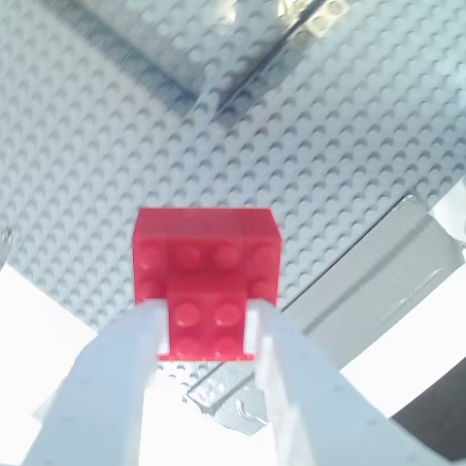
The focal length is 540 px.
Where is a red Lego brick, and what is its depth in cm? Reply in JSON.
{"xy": [206, 261], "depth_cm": 11.8}
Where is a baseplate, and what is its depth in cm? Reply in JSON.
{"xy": [33, 120], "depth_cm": 21.5}
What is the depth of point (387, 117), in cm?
19.3
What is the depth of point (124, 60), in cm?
19.3
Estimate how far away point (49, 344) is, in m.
0.27
